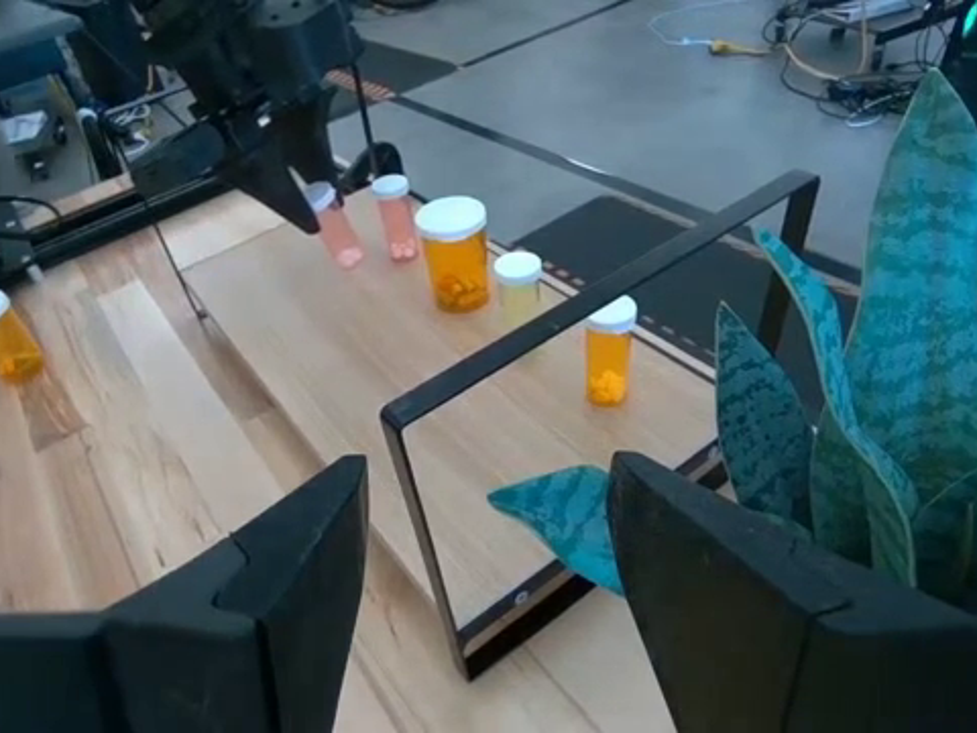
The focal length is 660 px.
[INFO] distance from fingertips to the small pinkish bottle at (336, 235): 0.396 metres
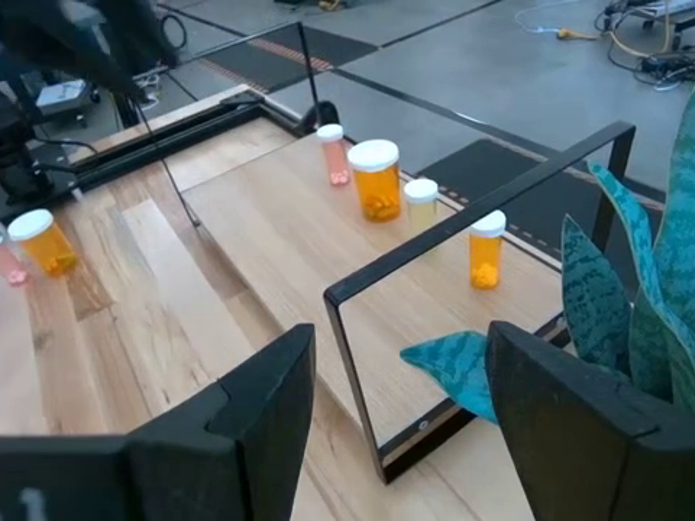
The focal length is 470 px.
[INFO] distance from fingertips to the small pinkish bottle at (332, 130): 0.403 metres
